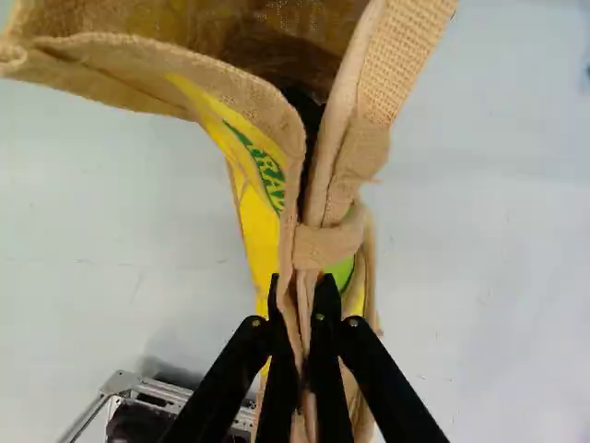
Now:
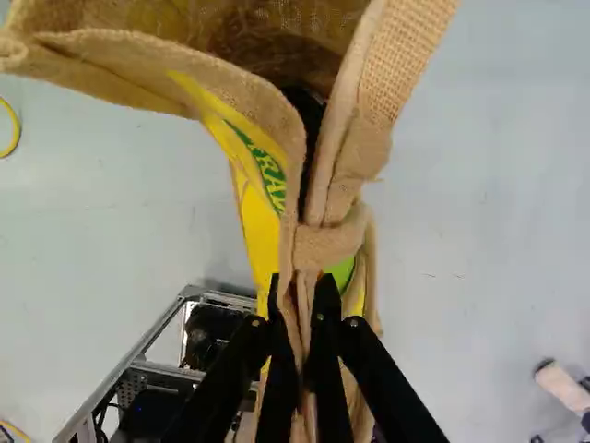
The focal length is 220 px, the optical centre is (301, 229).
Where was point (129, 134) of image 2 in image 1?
[69, 179]
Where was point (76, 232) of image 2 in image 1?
out of view
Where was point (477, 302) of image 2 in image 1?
[467, 408]
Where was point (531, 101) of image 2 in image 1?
[545, 201]
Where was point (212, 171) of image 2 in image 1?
[168, 235]
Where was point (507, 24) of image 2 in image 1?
[529, 117]
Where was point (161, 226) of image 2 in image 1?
[96, 291]
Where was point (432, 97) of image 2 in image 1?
[439, 185]
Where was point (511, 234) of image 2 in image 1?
[510, 339]
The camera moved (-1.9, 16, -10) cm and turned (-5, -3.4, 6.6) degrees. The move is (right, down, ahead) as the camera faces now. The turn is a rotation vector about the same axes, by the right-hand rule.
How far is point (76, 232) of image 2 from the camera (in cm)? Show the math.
Match in image 1: out of view, so can't triangulate
Depth by eye ≈ 64.8 cm
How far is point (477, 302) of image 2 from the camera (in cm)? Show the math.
Match in image 1: (467, 408)
Lens distortion: too large to triangulate
Depth by eye ≈ 72.5 cm
